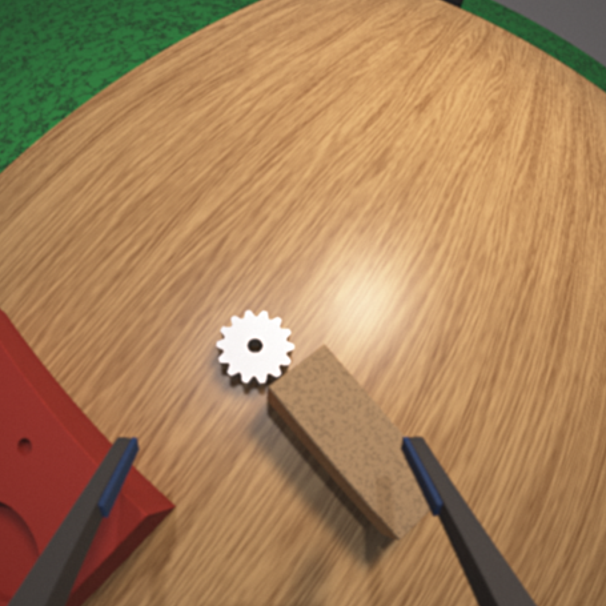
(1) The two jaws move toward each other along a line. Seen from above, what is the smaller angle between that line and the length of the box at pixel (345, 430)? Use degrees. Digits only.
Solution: 52
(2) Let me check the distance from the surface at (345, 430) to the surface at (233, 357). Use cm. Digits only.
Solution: 7.6
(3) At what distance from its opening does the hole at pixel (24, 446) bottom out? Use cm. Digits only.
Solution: 0.6
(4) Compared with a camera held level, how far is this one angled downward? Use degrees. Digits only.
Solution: 64
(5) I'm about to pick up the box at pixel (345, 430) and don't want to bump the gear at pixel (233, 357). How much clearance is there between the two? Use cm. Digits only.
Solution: 0.4
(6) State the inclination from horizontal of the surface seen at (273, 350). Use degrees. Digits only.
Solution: 0
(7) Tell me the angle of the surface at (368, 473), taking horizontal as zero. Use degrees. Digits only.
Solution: 0
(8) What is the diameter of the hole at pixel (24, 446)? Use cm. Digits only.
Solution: 0.9
